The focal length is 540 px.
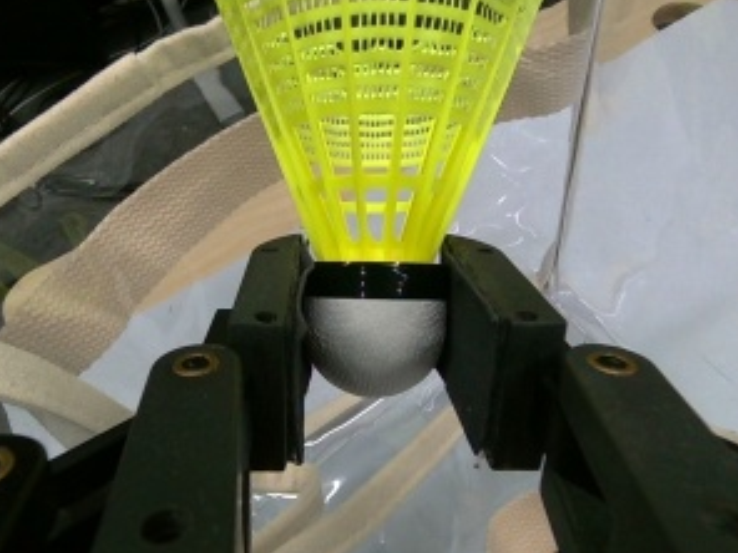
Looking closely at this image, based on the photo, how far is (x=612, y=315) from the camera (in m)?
0.284

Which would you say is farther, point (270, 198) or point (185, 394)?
point (270, 198)

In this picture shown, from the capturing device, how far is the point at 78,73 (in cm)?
138.2

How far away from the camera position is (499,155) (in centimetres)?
35.0

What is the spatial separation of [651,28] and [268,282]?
0.431 m

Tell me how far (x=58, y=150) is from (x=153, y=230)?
0.127 feet

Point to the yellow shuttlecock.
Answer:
(380, 133)

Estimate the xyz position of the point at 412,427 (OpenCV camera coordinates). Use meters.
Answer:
(0.020, 0.072, 0.259)

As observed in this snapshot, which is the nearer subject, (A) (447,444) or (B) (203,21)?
(A) (447,444)

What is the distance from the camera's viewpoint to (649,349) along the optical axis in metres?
0.272

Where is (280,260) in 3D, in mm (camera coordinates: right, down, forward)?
(-16, -3, 99)

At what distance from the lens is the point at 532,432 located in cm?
8.2

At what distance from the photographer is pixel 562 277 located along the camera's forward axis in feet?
0.979

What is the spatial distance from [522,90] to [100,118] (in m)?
0.115

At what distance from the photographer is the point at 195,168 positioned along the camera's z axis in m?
0.161

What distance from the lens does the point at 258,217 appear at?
1.126 feet

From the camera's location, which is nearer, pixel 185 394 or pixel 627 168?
pixel 185 394

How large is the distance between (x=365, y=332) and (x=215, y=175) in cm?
9.4
